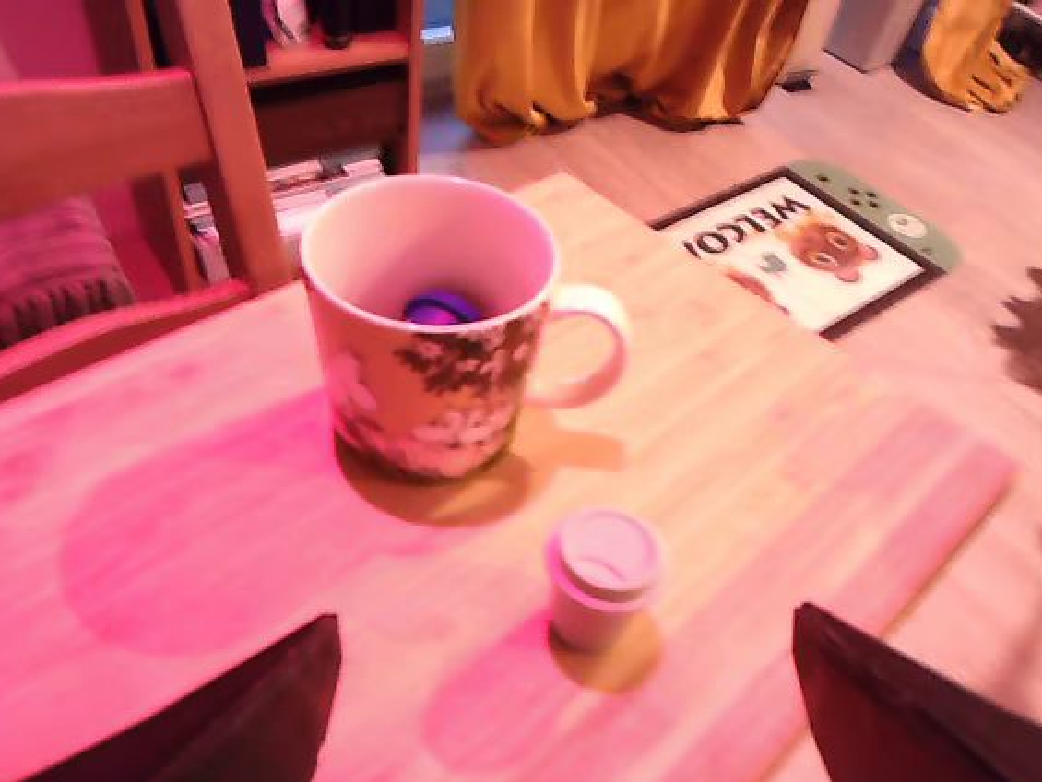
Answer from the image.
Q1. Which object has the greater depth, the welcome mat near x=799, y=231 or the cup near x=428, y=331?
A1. welcome mat

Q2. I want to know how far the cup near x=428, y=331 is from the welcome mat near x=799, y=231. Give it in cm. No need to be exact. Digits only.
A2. 168

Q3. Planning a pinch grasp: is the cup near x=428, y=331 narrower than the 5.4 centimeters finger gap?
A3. No.

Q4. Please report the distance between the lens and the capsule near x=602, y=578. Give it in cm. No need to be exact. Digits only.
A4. 23

